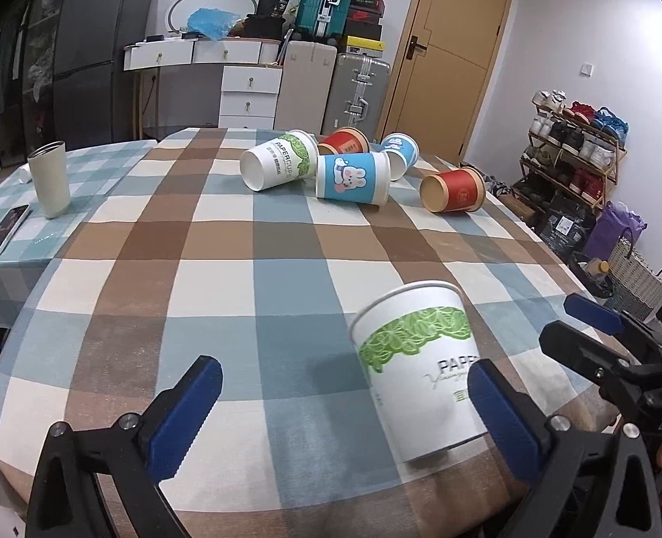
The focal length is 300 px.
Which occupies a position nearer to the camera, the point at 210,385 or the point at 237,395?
the point at 210,385

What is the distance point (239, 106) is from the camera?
152.2 cm

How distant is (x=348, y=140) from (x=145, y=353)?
38.5cm

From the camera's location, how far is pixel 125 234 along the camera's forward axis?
0.244m

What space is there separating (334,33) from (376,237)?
69.15 inches

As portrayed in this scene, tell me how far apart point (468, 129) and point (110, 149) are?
9.341 feet

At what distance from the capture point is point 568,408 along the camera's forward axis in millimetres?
171

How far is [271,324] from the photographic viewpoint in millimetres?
201

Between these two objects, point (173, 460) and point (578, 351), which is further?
point (578, 351)

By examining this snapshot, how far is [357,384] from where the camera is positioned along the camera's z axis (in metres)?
0.176

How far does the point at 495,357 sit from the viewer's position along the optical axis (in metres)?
0.209

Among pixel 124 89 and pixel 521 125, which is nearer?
pixel 124 89

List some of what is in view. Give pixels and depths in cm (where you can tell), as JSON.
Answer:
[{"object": "phone", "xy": [5, 232]}, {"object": "checked tablecloth", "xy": [256, 285], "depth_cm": 22.8}, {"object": "beige tumbler", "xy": [51, 179]}, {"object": "green leaf band", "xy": [419, 331]}]

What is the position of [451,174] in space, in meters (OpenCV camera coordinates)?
(0.176, -0.140, 0.391)

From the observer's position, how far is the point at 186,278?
21.8 centimetres

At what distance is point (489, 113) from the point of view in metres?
2.243

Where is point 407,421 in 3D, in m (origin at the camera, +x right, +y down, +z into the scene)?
(0.036, 0.073, 0.124)

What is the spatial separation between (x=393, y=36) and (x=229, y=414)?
100.92 inches
